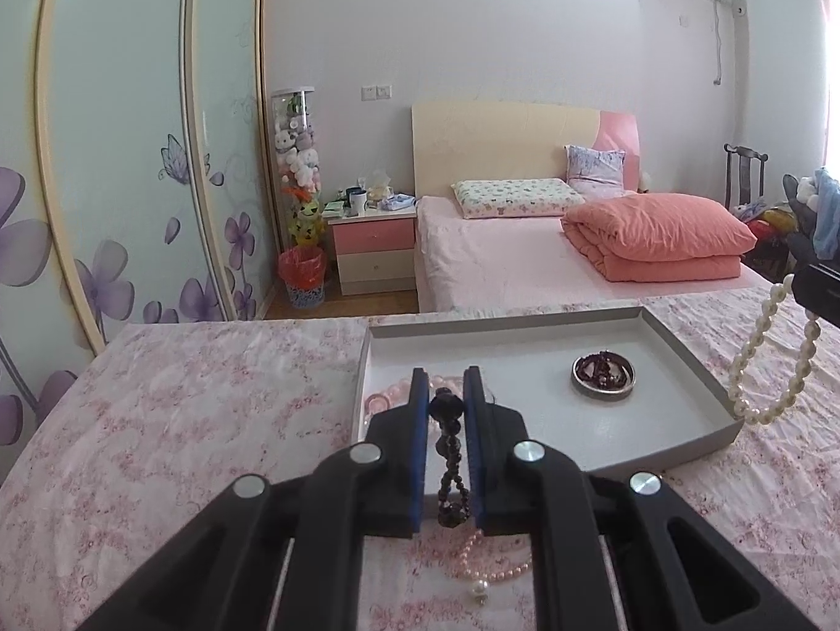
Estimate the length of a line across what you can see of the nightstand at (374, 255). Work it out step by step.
True size ≈ 46.5 cm
Edge pixels: (371, 208), (377, 292)
Size in the image = √((377 − 371)² + (292 − 208)²) = 84 px
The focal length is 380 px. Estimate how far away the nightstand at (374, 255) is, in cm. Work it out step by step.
Distance = focal length × true size ÷ size in the image = 380 × 46.5 ÷ 84 = 210.4 cm
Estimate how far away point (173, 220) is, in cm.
109.8
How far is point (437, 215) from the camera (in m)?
1.89
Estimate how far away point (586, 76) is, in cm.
205.8
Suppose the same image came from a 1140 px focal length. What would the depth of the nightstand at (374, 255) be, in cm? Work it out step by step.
Distance = focal length × true size ÷ size in the image = 1140 × 46.5 ÷ 84 = 631.1 cm
